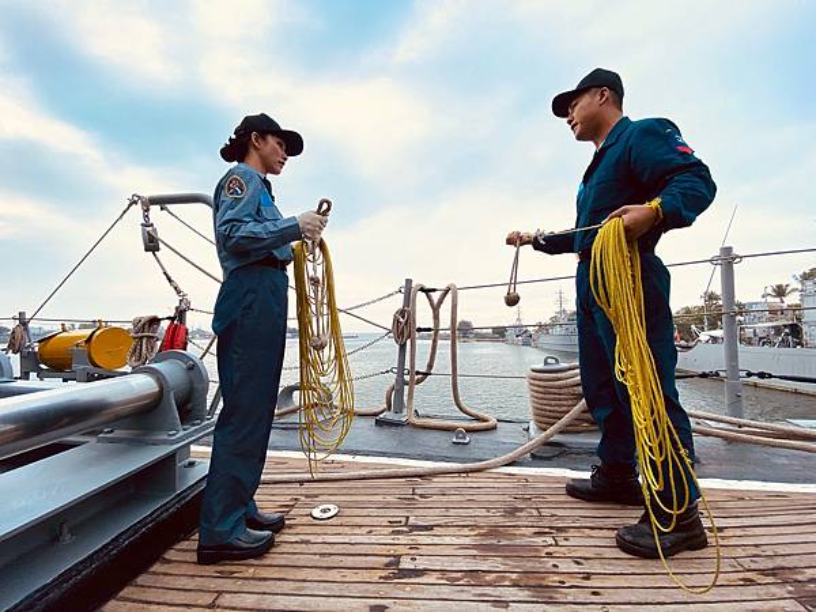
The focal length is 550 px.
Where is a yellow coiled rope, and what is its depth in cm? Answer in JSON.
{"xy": [643, 384], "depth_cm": 173.7}
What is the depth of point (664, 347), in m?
1.869
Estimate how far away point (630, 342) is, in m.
1.766
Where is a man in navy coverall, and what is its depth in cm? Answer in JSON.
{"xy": [604, 199], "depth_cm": 203.3}
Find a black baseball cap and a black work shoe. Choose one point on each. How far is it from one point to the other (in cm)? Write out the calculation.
Black baseball cap: pixel (261, 128), depth ≈ 204.3 cm
Black work shoe: pixel (669, 540), depth ≈ 175.7 cm
Offset in the image plane ≈ 198.6 cm
Depth offset = 204.3 − 175.7 = 28.6 cm
Straight-line distance = √(offset in the image plane² + depth offset²) = √(198.6² + 28.6²) = 200.6 cm
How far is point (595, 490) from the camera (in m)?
2.203
